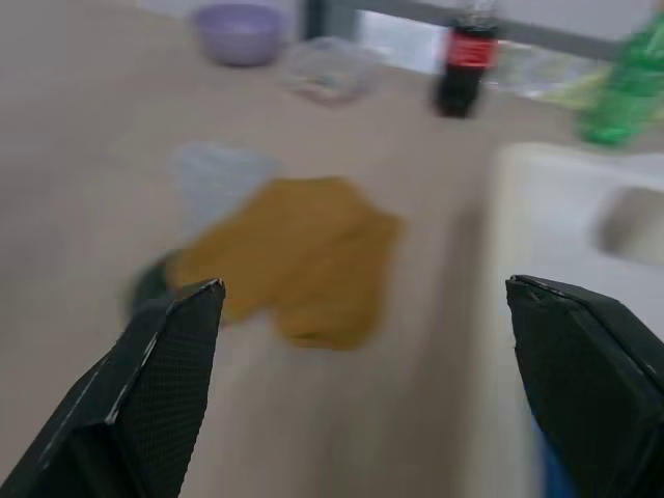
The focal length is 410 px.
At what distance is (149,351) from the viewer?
6.5 centimetres

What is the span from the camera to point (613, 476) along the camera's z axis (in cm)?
6.1

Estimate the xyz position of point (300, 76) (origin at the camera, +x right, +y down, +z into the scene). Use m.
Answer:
(-0.034, -0.221, 0.523)

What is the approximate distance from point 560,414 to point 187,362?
7.0 cm

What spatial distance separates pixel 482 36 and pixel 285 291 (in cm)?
33.7

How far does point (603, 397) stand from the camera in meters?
0.06

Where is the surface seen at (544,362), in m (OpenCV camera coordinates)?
(0.044, 0.023, 0.081)

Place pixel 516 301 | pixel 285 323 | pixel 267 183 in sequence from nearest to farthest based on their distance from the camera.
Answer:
1. pixel 516 301
2. pixel 285 323
3. pixel 267 183

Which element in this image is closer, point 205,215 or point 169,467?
point 169,467

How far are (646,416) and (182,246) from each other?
31.2 centimetres

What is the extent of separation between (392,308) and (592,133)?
1.196 feet

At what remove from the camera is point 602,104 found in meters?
0.45

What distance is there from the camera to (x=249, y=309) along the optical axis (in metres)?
0.27

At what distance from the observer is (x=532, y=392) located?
0.09m

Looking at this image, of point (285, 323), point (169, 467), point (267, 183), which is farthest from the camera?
point (267, 183)

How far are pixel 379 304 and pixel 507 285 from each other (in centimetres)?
18.4

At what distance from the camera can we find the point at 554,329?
0.256 feet

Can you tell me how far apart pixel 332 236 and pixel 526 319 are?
0.23 metres

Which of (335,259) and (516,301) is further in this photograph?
(335,259)

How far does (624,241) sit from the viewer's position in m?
0.27

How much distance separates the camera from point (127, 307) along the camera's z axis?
28.0 cm

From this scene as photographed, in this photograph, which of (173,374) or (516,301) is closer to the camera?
(173,374)

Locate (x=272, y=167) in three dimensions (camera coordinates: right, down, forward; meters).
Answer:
(-0.053, -0.078, 0.396)
